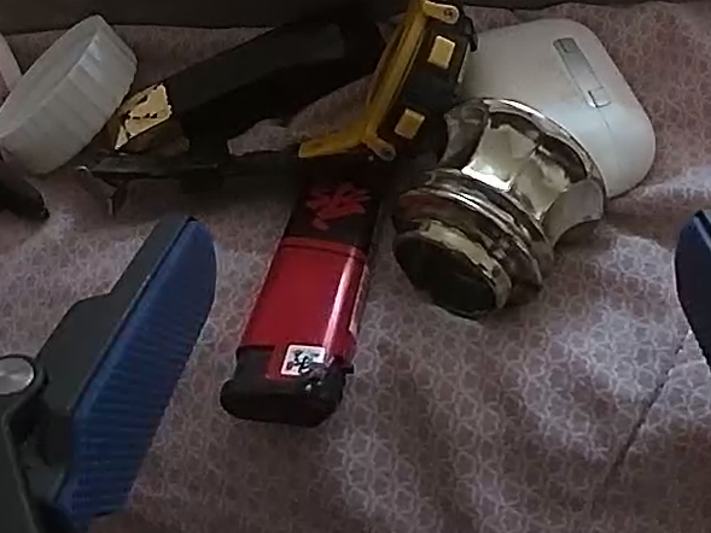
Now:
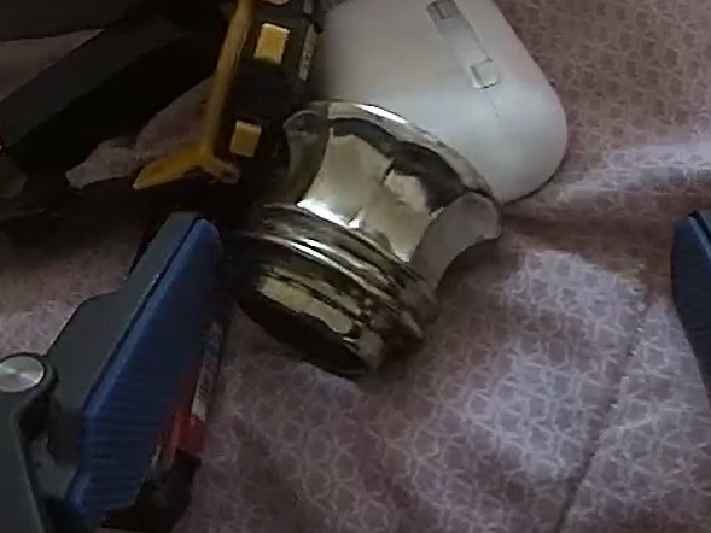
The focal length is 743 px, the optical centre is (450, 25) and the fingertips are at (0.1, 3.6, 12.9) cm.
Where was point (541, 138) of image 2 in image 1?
[637, 150]
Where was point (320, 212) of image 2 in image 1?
[479, 177]
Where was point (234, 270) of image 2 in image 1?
[395, 222]
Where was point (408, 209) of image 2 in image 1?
[547, 181]
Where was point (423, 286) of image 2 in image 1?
[546, 245]
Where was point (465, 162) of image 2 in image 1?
[587, 155]
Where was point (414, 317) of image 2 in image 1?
[538, 266]
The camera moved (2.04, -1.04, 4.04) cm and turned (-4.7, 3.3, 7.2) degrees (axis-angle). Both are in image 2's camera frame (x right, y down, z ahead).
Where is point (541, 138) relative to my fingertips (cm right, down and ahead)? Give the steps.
Match in image 1: (637, 150)
Lens distortion: small
Corrected for the turn = (637, 150) rotated by (4.7, -3.3, -7.2) degrees = (601, 66)
Disparity in y = 66 - 138 = -72 px
Pixels from centre = 66 - 25 = 41 px
Depth = (focal length * move down - pixels from centre * move ahead) / disparity = (743 * (-1.04) - 41 * 4.04) / (-72) = (-772.72 - 165.64) / (-72) = -938.36 / (-72) = 13.0 cm
Right of the camera = (x - centre x) * depth / focal length = (541 - 450) * 13.0 / 743 = 1.6 cm
Down from the camera = (y - centre y) * depth / focal length = (138 - 25) * 13.0 / 743 = 2.0 cm
From the fingertips = (right, down, depth) - fingertips = (1.6, 2.0, 13.0) - (0.1, 3.6, 12.9) = (1.5, -1.6, 0.1) cm
Between the fingers? maybe
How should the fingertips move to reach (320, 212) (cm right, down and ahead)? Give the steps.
Match in image 1: (479, 177)
Lens distortion: small
Corrected for the turn = (479, 177) rotated by (4.7, -3.3, -7.2) degrees = (451, 112)
Disparity in x = 451 - 320 = 131 px
Pixels from centre = 451 - 450 = 1 px
Depth = (focal length * move right - pixels from centre * move ahead) / disparity = (743 * 2.04 - 1 * 4.04) / 131 = (1515.72 - 4.04) / 131 = 1511.68 / 131 = 11.5 cm
Right of the camera = (x - centre x) * depth / focal length = (320 - 450) * 11.5 / 743 = -2.0 cm
Down from the camera = (y - centre y) * depth / focal length = (212 - 25) * 11.5 / 743 = 2.9 cm
From the fingertips = (right, down, depth) - fingertips = (-2.0, 2.9, 11.5) - (0.1, 3.6, 12.9) = (-2.1, -0.7, -1.4) cm
Between the fingers? maybe
